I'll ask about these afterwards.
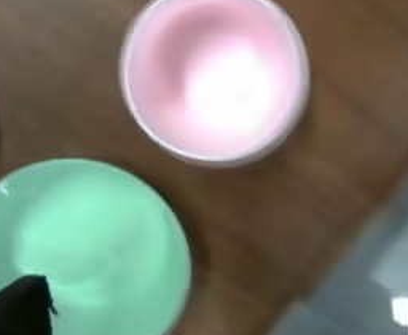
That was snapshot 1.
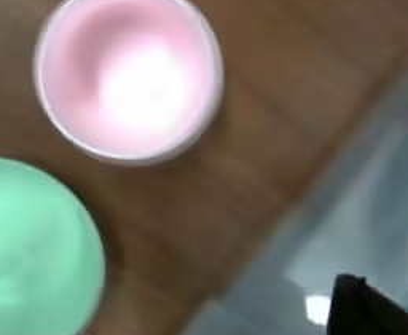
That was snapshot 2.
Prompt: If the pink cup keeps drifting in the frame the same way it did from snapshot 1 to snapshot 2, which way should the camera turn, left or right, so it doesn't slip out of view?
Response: Left

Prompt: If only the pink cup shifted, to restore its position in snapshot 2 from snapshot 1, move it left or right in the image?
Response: Left

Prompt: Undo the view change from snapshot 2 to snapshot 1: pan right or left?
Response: Right

